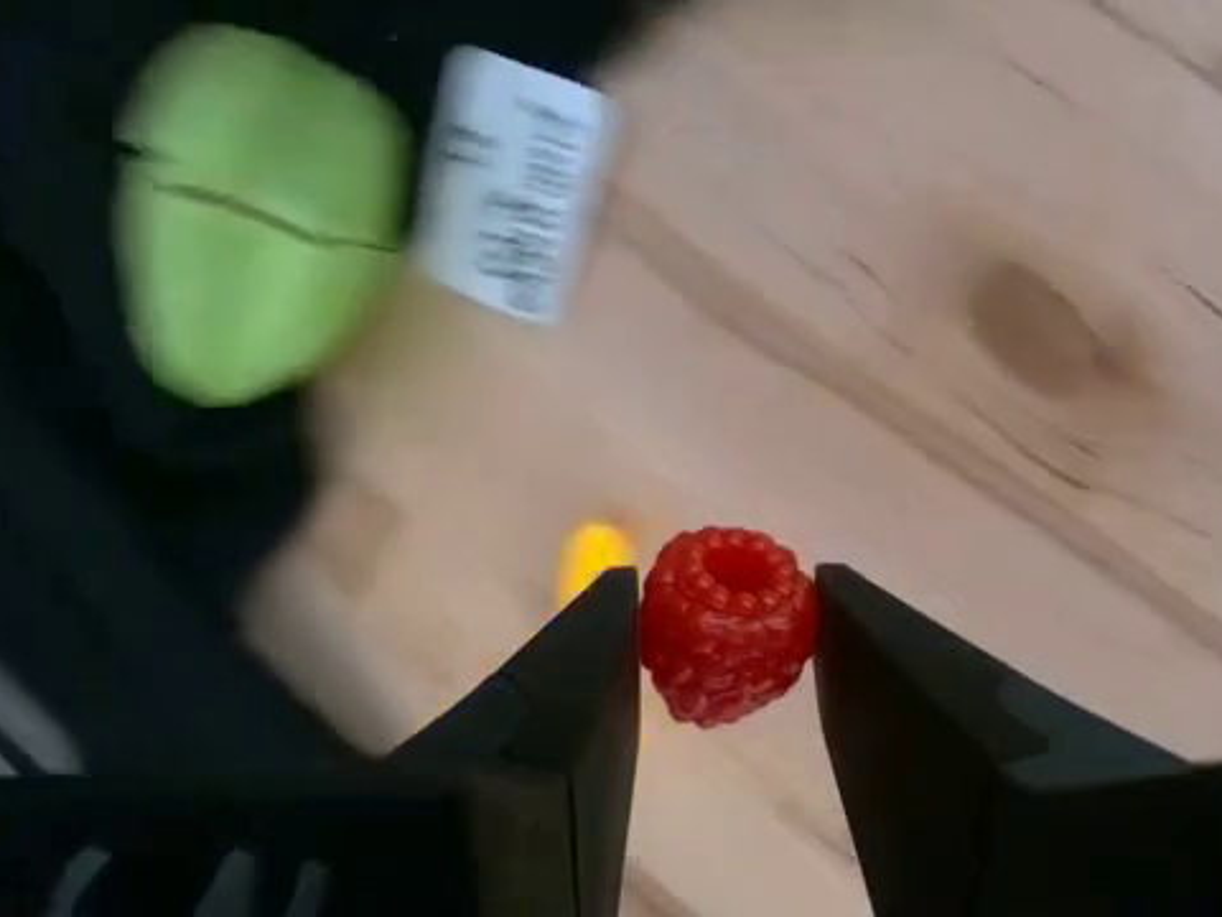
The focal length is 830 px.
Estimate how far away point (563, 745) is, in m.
0.062
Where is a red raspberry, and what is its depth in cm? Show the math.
Pixel: (729, 597)
Endpoints: (728, 528), (728, 722)
Size in the image = 722 - 528 = 194 px
Actual size ≈ 2.5 cm
Distance from the camera = focal length · actual size / size in the image = 830 · 2.5 / 194 = 10.7 cm
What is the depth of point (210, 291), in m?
0.162
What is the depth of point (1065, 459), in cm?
15.3
